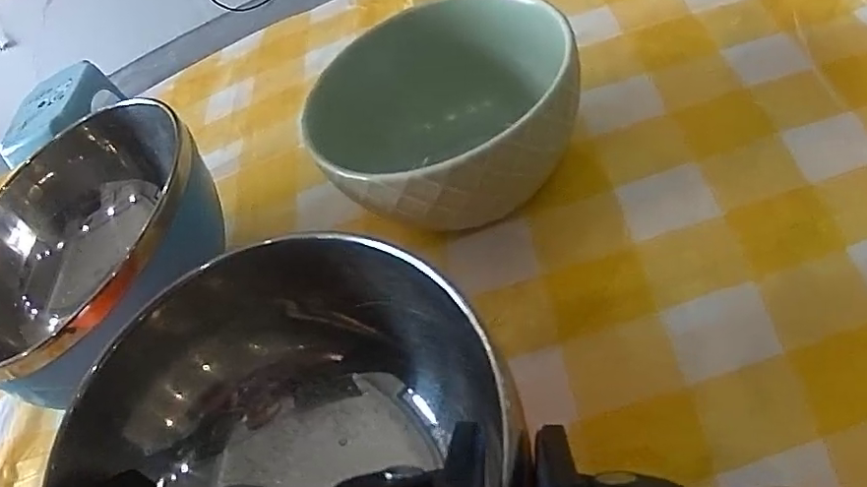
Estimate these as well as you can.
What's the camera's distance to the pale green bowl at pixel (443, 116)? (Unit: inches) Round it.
The pale green bowl at pixel (443, 116) sits about 11 inches away.
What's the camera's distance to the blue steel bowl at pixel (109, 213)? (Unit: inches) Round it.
The blue steel bowl at pixel (109, 213) sits about 11 inches away.
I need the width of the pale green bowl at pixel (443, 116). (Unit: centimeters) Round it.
The pale green bowl at pixel (443, 116): about 9 centimeters.
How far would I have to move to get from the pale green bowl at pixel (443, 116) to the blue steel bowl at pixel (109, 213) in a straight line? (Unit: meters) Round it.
That's roughly 0.14 meters.
